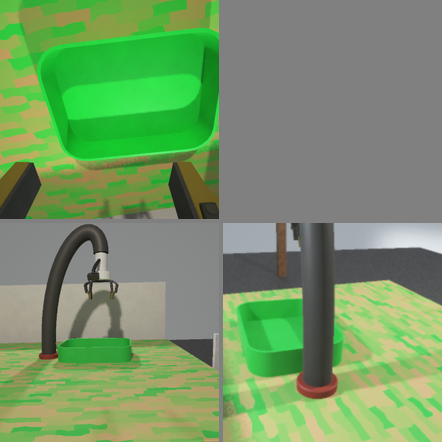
Which is the closer of the two, the bin @ <134, 93> or the spot at <134, 177>?
[1] the bin @ <134, 93> [2] the spot at <134, 177>
[1]
What's the depth of the spot at <200, 67> in this frame?
[1] 15.9 centimetres [2] 31.1 centimetres
[2]
Please compute the straight-line distance between the spot at <52, 199> and the bin @ <134, 93>.
[1] 61.3 centimetres [2] 42.3 centimetres [3] 29.2 centimetres [4] 88.8 centimetres
[2]
How far from the camera would you say the spot at <73, 34> is?
[1] 15.7 centimetres [2] 59.2 centimetres [3] 114.9 centimetres [4] 30.5 centimetres
[4]
How far is the spot at <97, 164> from me, looking through this camera?
[1] 43.8 centimetres [2] 20.5 centimetres
[1]
How far away does the spot at <163, 73> sit from the point where this was shot?
[1] 32.2 centimetres [2] 20.1 centimetres [3] 51.5 centimetres
[1]
Could you work out the distance between the spot at <151, 202> and the spot at <134, 177>?
[1] 23.6 centimetres [2] 12.5 centimetres
[2]
